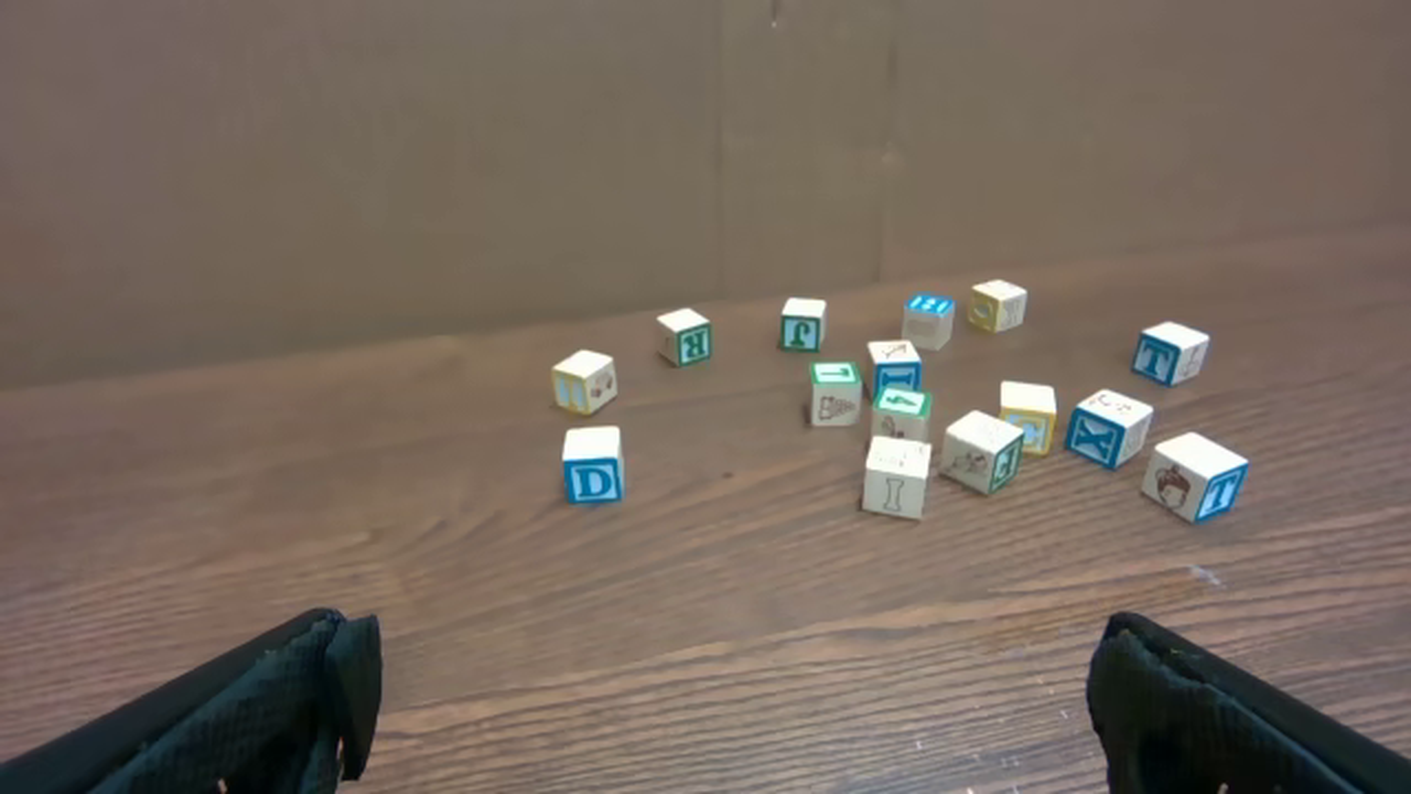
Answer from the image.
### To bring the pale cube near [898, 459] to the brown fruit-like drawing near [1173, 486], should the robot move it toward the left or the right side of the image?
Right.

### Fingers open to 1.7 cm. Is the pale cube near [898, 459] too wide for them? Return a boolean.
True

